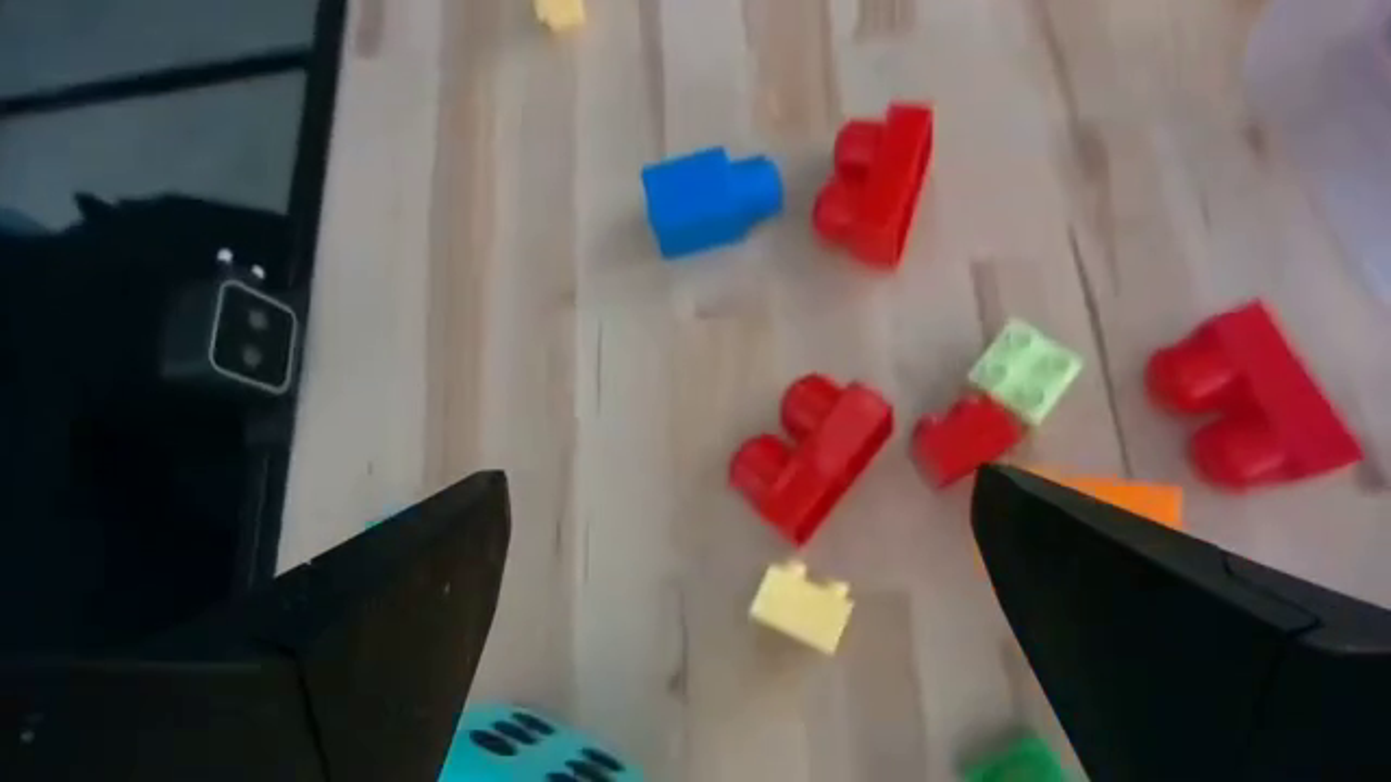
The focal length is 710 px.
Which way should I slide the picture under the crop box to centre the light-green block at x=1024, y=368, right or left?
A) left B) right

A

Which of the blue block at x=711, y=198 or the small yellow block at x=800, y=607 would leave less free room in a box after being packed?
A) the blue block B) the small yellow block

A

To fill a windowsill from end to end, which would you need a smaller number of, the small yellow block at x=800, y=607 or the blue block at x=711, y=198?
A) the small yellow block B) the blue block

B

If you average the pixel positions of the small yellow block at x=800, y=607 and the light-green block at x=1024, y=368, is the result to the right or left of the small yellow block at x=800, y=607?
A) left B) right

B

If you crop this photo from the bottom edge upward, is the blue block at x=711, y=198 the last of the two to be cut away, compared with the small yellow block at x=800, y=607?
A) yes B) no

A

